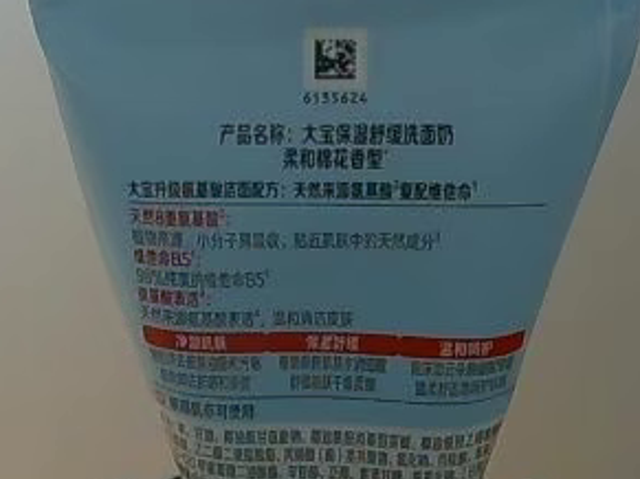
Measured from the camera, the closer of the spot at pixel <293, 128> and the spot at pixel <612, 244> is the spot at pixel <293, 128>.
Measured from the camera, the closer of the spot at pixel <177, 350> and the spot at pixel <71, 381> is the spot at pixel <177, 350>.
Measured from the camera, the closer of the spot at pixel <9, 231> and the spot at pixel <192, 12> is the spot at pixel <192, 12>.
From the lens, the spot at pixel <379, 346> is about 11.1 centimeters away.
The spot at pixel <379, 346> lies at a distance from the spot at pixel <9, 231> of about 34.3 centimeters.
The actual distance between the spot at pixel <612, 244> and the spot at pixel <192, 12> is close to 37.9 centimeters.
